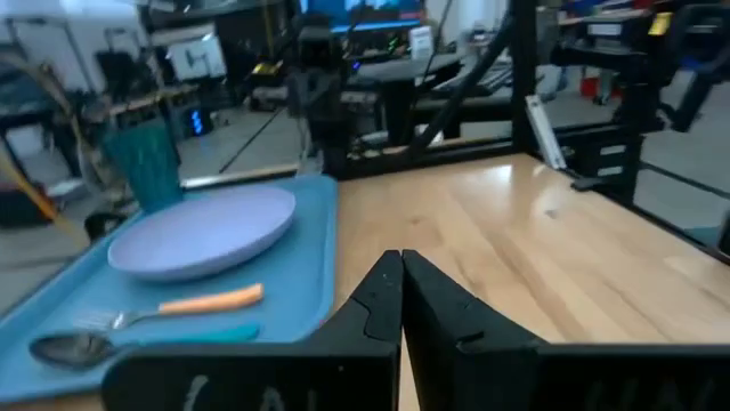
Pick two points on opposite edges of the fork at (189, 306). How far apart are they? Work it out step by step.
Physical size: about 20.4 cm
Endpoints: (79, 327), (262, 293)
Apparent size = sqrt((262 - 79)^2 + (327 - 293)^2) = 186 px
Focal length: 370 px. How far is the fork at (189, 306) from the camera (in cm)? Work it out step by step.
Distance from the camera = focal length * physical size / apparent size = 370 * 20.4 / 186 = 40.6 cm
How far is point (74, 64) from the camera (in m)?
4.204
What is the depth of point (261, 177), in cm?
75.5
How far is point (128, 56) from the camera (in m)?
4.756
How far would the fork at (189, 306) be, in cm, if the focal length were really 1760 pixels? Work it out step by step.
Distance from the camera = focal length * physical size / apparent size = 1760 * 20.4 / 186 = 193.0 cm
